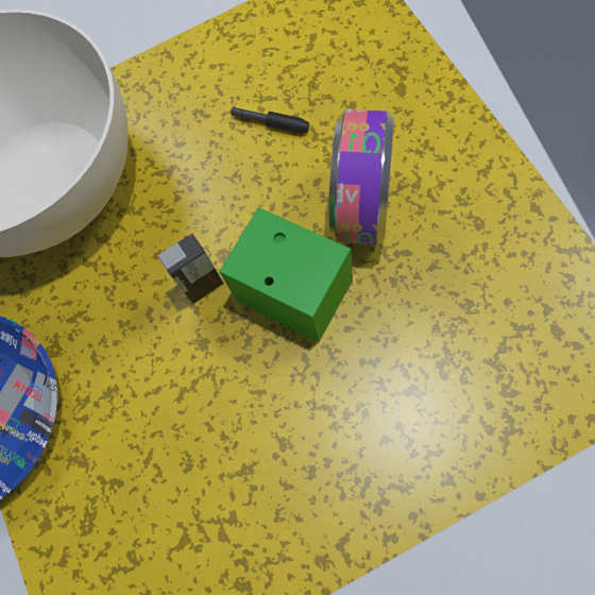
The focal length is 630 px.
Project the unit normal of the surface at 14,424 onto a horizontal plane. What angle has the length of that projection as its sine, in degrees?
0

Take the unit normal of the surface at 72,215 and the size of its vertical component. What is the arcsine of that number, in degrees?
8

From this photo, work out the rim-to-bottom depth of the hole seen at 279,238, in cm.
0.4

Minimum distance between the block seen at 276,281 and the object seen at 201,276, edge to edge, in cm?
1.3

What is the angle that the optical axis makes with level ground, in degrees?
70

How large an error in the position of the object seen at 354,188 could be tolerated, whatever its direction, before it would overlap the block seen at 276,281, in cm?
0.8

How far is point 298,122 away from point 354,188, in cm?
12.0

